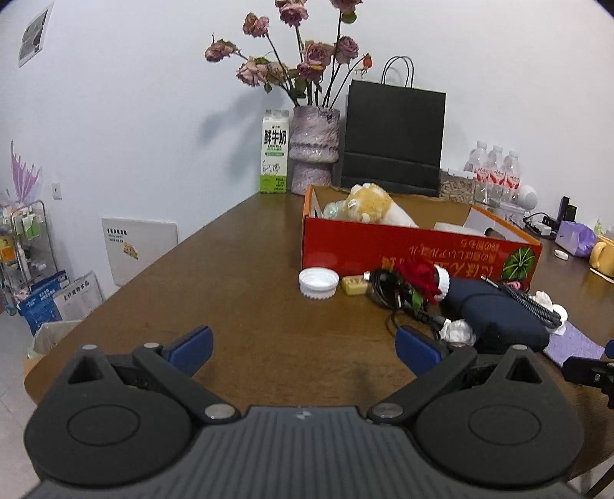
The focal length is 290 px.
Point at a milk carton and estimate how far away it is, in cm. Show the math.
Pixel: (276, 123)
Edges: (261, 150), (287, 151)
Apparent size = sqrt((287 - 261)^2 + (151 - 150)^2) = 26 px
True size ≈ 7.0 cm
Distance = focal length * true size / apparent size = 290 * 7.0 / 26 = 78.1 cm
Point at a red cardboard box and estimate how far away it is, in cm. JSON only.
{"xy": [352, 248], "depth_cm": 30.8}
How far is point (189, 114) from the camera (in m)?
0.827
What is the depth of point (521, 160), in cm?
69.7
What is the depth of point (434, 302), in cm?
26.2
